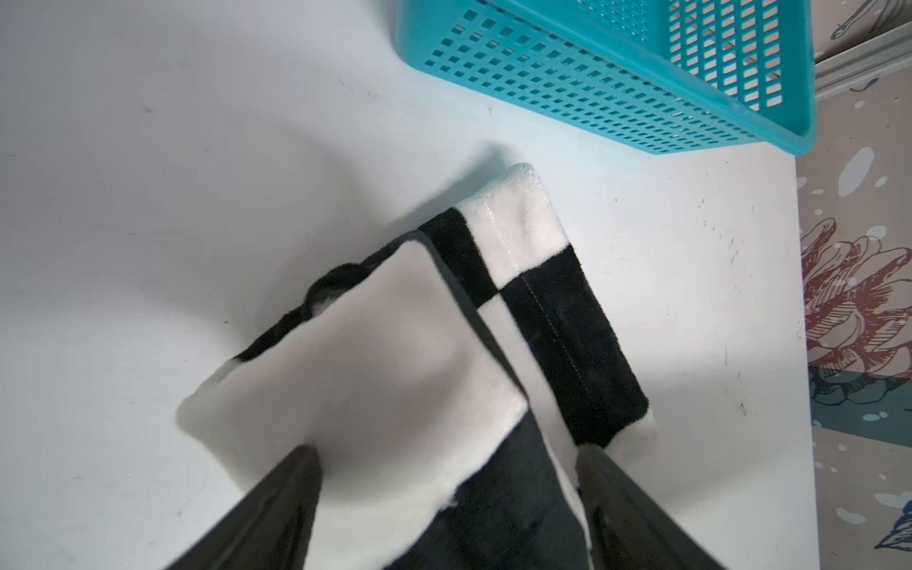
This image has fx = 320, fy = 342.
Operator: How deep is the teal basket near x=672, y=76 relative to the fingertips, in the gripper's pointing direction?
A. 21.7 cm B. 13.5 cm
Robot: B.
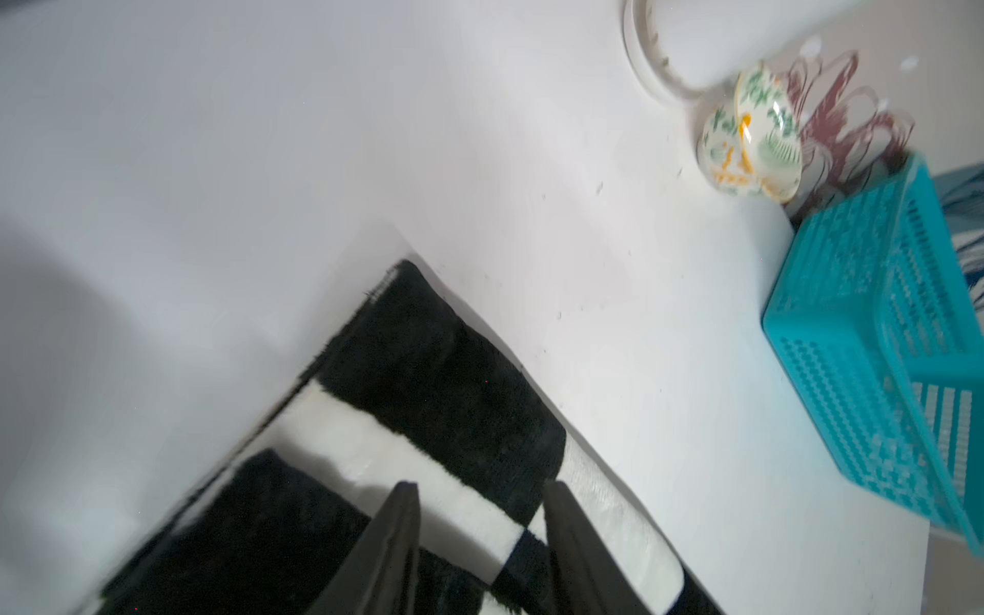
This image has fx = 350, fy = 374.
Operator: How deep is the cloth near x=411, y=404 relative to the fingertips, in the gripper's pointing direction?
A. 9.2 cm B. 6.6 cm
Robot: B.
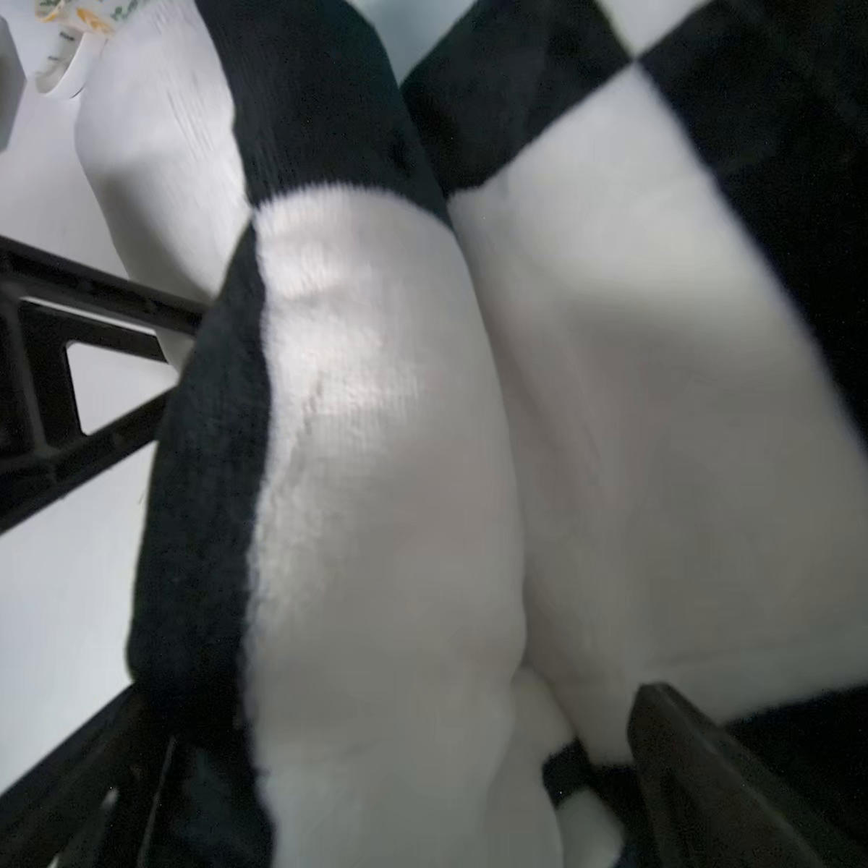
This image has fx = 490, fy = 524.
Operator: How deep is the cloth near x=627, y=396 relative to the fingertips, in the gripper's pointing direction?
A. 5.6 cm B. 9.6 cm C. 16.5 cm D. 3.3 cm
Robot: A.
